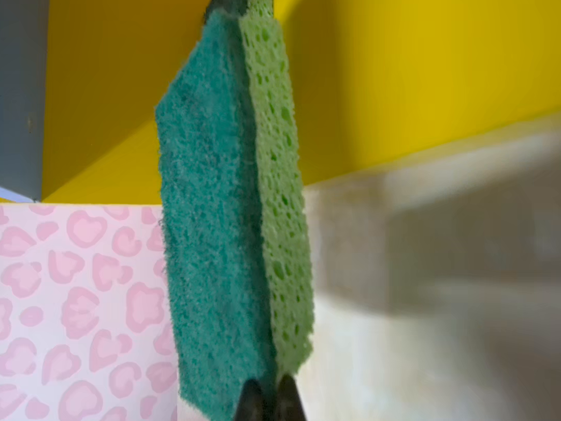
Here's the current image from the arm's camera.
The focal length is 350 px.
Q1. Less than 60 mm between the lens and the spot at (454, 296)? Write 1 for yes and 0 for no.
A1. 0

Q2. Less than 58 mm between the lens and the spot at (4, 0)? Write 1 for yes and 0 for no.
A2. 0

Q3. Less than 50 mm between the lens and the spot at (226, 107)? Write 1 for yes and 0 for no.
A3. 0

